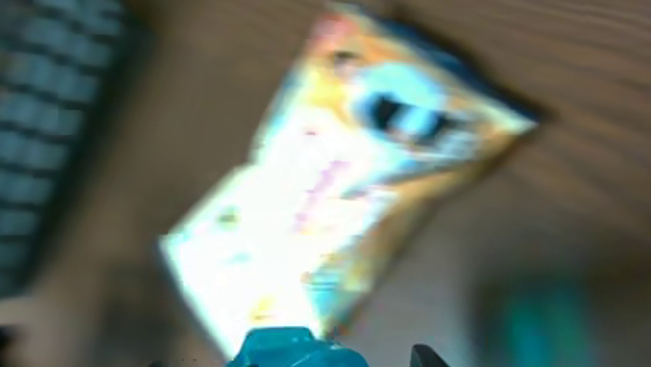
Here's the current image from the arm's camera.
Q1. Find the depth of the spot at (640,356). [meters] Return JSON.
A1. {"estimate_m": 0.212}

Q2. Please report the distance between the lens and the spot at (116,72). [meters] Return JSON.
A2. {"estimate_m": 0.476}

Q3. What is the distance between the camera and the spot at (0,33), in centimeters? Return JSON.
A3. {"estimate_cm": 38.9}

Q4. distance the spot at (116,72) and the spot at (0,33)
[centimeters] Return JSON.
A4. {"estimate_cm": 10.6}

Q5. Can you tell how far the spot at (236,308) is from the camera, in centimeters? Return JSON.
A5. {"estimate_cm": 30.9}

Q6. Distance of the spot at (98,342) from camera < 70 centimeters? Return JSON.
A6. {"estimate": true}

